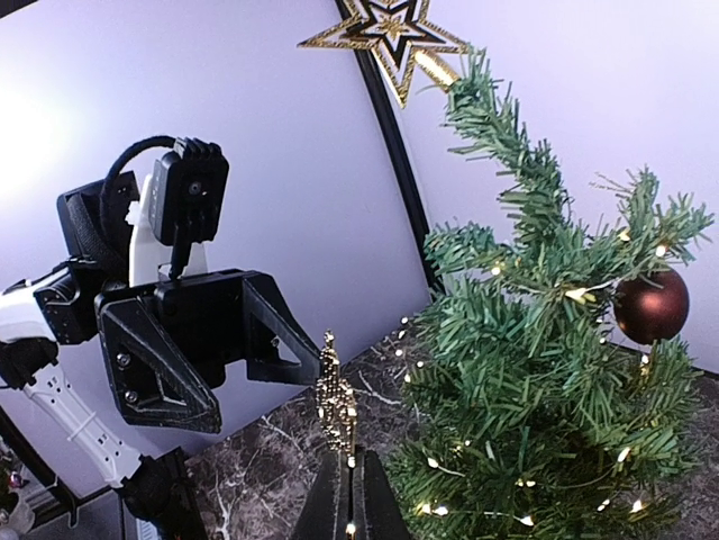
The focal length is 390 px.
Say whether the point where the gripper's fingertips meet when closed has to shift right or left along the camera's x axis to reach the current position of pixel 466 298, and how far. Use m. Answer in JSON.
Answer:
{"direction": "right", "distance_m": 0.052}

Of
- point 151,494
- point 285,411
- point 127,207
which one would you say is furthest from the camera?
point 285,411

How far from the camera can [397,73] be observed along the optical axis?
0.168 metres

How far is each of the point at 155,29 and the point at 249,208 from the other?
402 millimetres

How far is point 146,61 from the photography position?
0.562 m

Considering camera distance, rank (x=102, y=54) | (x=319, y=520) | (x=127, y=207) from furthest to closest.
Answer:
(x=102, y=54) > (x=127, y=207) > (x=319, y=520)

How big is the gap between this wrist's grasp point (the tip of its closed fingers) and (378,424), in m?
0.563

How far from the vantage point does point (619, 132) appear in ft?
1.425

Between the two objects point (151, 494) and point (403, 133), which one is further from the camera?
point (403, 133)

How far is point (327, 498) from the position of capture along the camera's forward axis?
2.74 inches

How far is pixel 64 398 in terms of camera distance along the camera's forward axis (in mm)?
406

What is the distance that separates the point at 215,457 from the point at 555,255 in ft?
2.331

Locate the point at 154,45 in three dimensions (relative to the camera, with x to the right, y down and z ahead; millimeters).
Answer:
(-358, -413, 562)

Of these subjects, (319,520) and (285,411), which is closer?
(319,520)

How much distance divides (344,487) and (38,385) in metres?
0.523

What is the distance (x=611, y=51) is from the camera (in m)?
0.382

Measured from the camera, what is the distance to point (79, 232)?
224 mm

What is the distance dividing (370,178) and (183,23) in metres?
0.521

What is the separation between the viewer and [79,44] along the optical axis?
486 mm

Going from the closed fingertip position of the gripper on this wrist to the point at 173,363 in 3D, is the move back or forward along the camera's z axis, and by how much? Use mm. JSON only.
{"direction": "forward", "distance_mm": 51}

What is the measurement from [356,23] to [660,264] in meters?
0.178

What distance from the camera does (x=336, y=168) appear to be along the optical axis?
80.2 cm

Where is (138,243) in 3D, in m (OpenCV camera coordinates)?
(-0.117, -0.015, 0.191)

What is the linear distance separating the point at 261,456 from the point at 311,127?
64.6cm

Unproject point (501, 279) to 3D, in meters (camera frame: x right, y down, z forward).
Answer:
(0.064, 0.004, 0.154)

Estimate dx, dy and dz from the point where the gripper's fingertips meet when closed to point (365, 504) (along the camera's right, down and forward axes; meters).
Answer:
(0.003, -0.005, -0.026)
